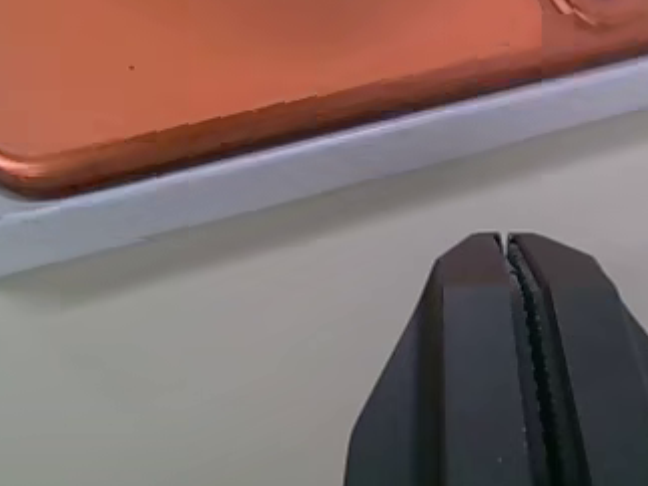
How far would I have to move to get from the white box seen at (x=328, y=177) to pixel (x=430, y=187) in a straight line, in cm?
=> Around 2.3 cm.
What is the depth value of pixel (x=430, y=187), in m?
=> Close to 0.170 m.
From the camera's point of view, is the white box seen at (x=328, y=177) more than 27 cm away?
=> no
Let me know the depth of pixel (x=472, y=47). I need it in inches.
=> Maybe 6.5 in.
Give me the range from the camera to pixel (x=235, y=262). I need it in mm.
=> It's roughly 161 mm from the lens.
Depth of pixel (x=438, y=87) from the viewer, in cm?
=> The depth is 16.3 cm.
